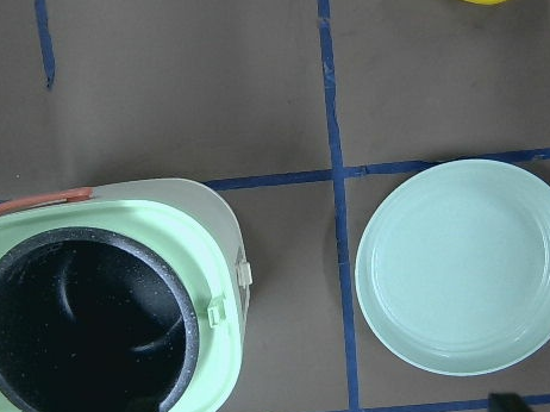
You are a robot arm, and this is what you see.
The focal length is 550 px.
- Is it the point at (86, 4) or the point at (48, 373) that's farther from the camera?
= point at (86, 4)
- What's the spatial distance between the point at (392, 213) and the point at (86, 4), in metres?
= 0.324
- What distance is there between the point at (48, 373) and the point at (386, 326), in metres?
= 0.289
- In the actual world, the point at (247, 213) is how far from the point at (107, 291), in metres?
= 0.139
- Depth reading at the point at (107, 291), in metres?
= 0.472
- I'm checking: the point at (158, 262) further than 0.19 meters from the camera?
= Yes
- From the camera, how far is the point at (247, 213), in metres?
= 0.509
